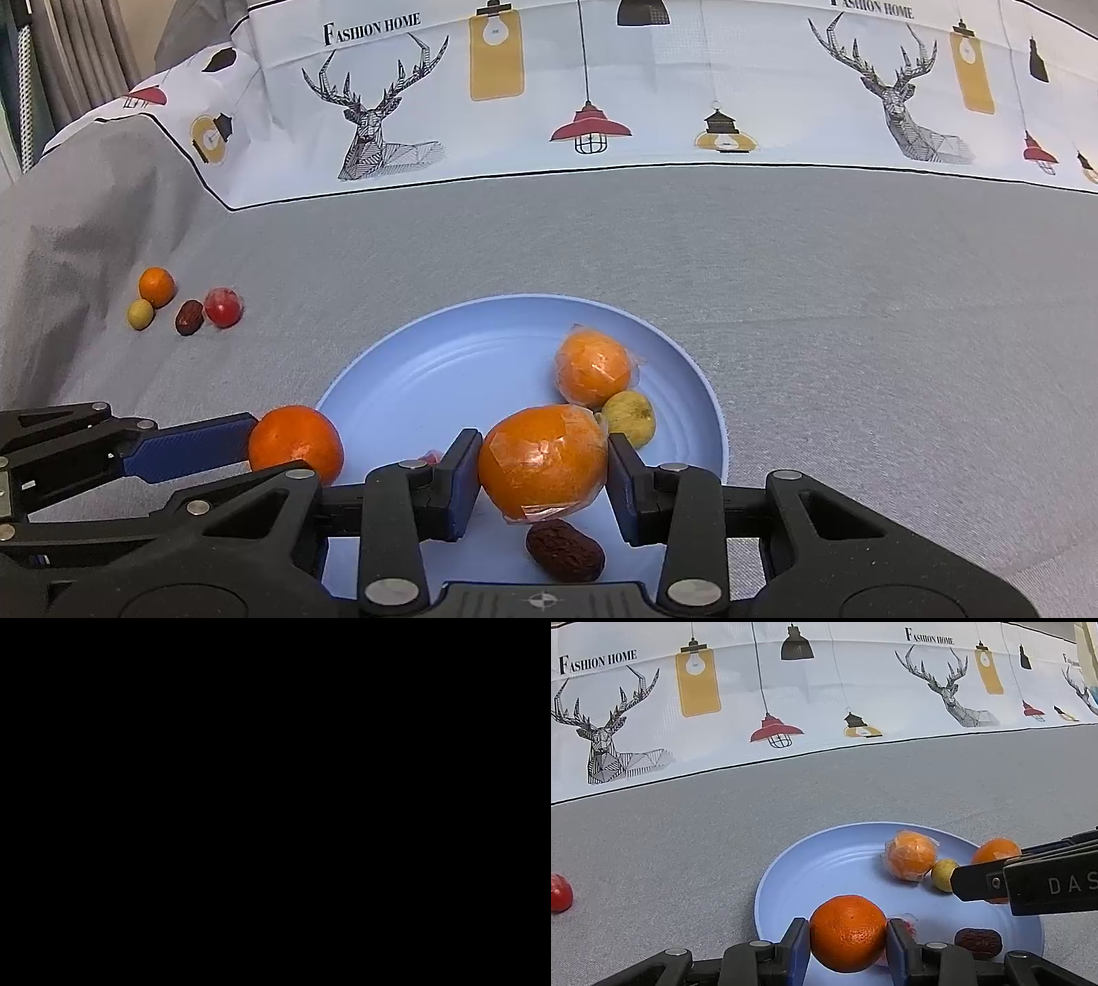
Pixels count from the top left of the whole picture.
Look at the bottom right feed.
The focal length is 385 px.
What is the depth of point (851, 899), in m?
0.162
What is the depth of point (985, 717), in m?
0.724
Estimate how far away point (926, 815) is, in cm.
40.8
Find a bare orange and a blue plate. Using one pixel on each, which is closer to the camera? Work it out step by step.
Bare orange: at (849, 940), depth ≈ 14.8 cm
Blue plate: at (821, 872), depth ≈ 30.6 cm
Depths: 14.8 < 30.6
Closer: bare orange
